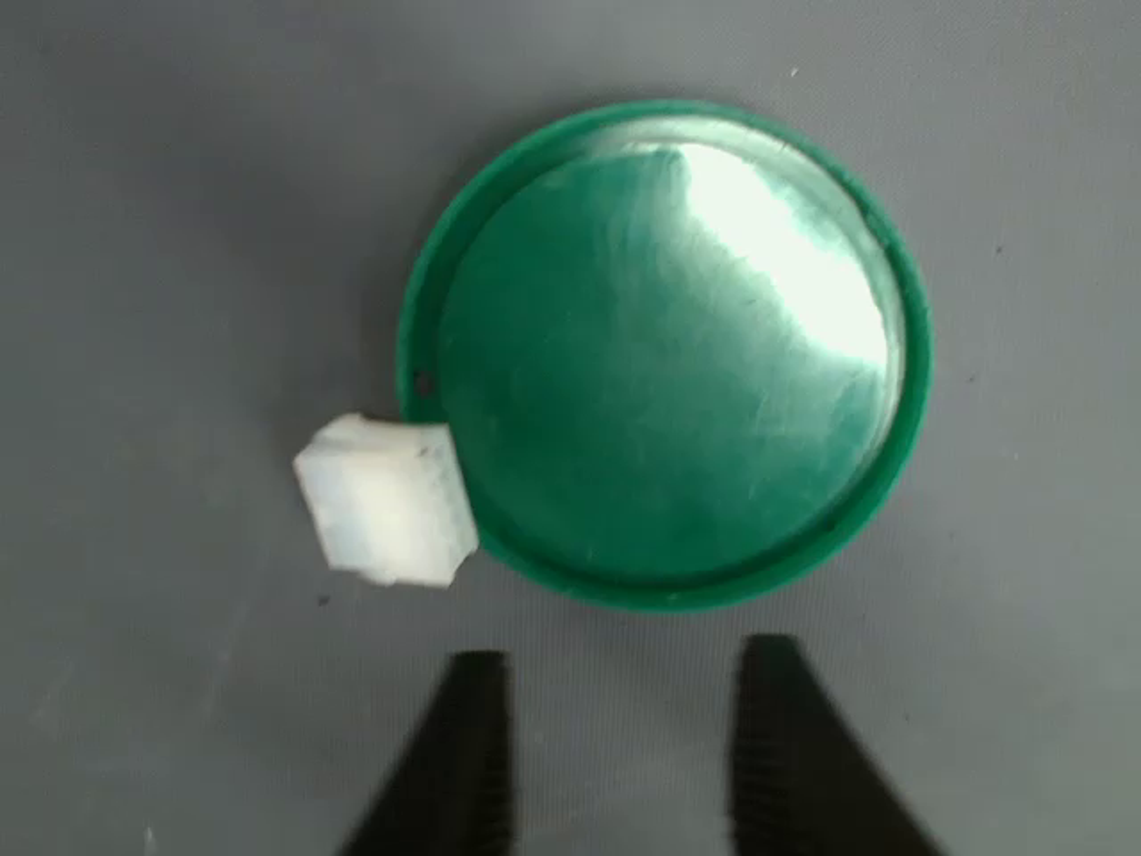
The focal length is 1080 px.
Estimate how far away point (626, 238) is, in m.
0.176
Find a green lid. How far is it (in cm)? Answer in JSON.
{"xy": [667, 330], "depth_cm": 18.1}
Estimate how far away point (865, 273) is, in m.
0.177
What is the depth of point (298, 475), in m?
0.187
